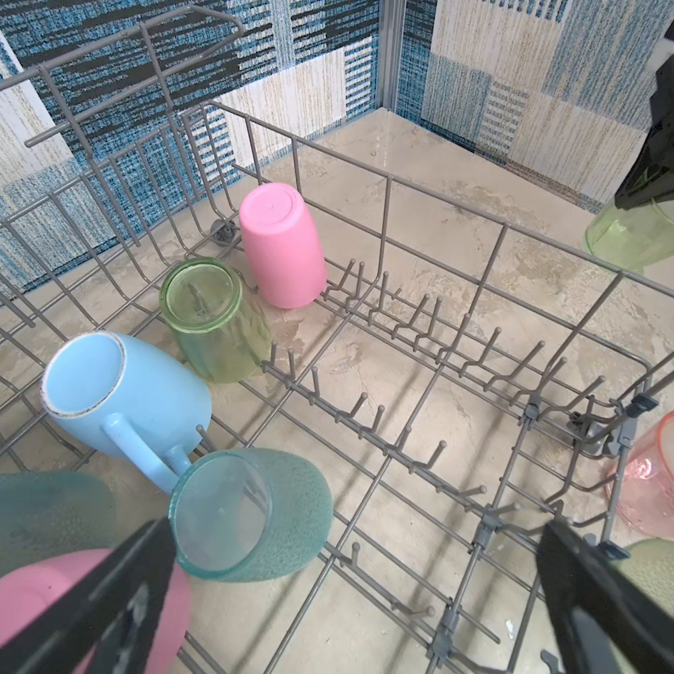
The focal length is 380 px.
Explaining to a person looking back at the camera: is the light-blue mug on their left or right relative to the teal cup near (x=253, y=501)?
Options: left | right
right
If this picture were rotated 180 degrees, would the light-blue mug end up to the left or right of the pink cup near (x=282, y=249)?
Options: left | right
right
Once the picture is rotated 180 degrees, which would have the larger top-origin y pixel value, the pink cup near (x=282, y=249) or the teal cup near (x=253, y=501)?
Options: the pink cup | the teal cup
the pink cup
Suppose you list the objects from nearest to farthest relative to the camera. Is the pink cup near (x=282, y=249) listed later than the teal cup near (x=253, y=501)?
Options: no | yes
yes
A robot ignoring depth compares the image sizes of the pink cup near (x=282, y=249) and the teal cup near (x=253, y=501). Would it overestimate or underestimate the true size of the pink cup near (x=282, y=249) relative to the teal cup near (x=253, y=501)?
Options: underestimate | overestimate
underestimate
